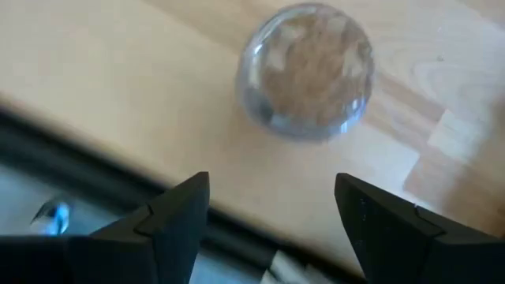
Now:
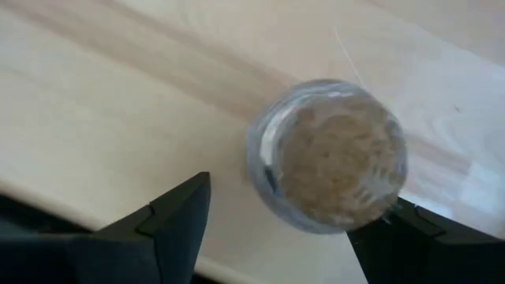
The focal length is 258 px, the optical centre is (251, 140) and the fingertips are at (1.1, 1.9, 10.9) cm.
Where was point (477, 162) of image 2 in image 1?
[449, 111]
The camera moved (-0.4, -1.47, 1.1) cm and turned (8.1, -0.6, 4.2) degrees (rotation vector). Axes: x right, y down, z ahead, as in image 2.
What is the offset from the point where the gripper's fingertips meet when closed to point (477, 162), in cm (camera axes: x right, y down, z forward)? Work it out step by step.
Match in image 1: (449, 111)
Lens distortion: small
With the camera's turn undone = (449, 111) rotated by (-8.1, 0.6, -4.2) degrees = (450, 133)
Disparity in y = 133 - 162 = -29 px
Pixels from centre = 133 - 140 = -7 px
Depth = (focal length × move down - pixels from centre × move ahead) / disparity = (258 × (-1.47) - (-7) × 1.1) / (-29) = (-379.26 - (-7.7)) / (-29) = -371.56 / (-29) = 12.8 cm
Right of the camera ≈ 11.4 cm
Down from the camera ≈ 1.1 cm
From the fingertips = (right, down, depth) - fingertips = (11.4, 1.1, 12.8) - (1.1, 1.9, 10.9) = (10.3, -0.8, 1.9) cm
If I closed now, would that point be between the fingertips? no
